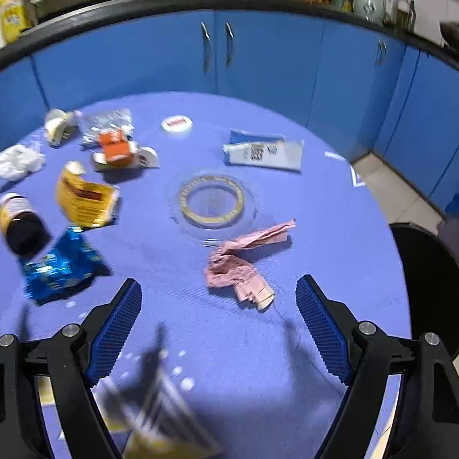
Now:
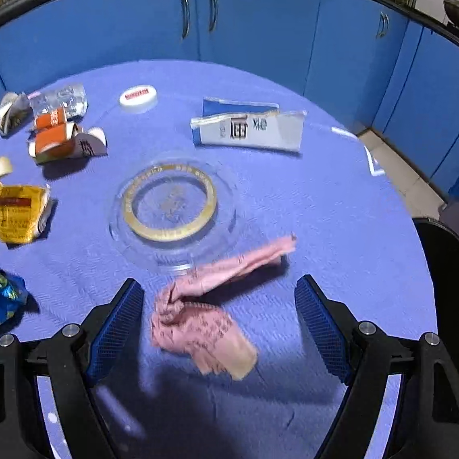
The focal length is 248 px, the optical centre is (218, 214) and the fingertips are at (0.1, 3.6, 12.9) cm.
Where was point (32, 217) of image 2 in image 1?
[102, 208]
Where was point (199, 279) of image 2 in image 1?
[238, 241]
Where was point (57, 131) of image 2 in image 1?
[121, 146]
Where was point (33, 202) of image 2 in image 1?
[103, 197]
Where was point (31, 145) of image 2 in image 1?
[98, 155]
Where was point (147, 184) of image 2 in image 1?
[195, 189]
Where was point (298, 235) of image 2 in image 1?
[298, 224]
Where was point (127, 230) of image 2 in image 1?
[183, 218]
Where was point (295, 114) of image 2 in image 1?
[296, 142]
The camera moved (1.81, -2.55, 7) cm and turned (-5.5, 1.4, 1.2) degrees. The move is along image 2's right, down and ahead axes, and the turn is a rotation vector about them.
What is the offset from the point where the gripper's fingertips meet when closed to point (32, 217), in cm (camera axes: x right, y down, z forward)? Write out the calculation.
Same point in image 1: (102, 208)
Lens distortion: too large to triangulate
Depth by eye: about 13.4 cm
Right of the camera: about -12.7 cm
Down from the camera: about 0.2 cm
Offset = (right, down, depth) - fingertips = (-12.7, 0.2, 13.4) - (0.1, 3.6, 12.9) = (-12.8, -3.4, 0.5) cm
Would the fingertips close on that exact spot? no
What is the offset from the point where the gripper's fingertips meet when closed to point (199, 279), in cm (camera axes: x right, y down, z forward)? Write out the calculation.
Same point in image 1: (238, 241)
Lens distortion: small
With the camera's turn undone = (238, 241) rotated by (5.5, -1.4, -1.2) degrees = (232, 217)
Shift in y = 217 - 279 = -62 px
Pixels from centre = 217 - 214 = 3 px
Depth = (focal length * move down - pixels from centre * move ahead) / shift = (248 * (-2.55) - 3 * 7) / (-62) = (-632.4 - 21) / (-62) = -653.4 / (-62) = 10.5 cm
Right of the camera = (x - centre x) * depth / focal length = (199 - 218) * 10.5 / 248 = -0.8 cm
Down from the camera = (y - centre y) * depth / focal length = (279 - 214) * 10.5 / 248 = 2.8 cm
Offset = (right, down, depth) - fingertips = (-0.8, 2.8, 10.5) - (0.1, 3.6, 12.9) = (-0.9, -0.8, -2.4) cm
Would the fingertips close on that exact spot? maybe
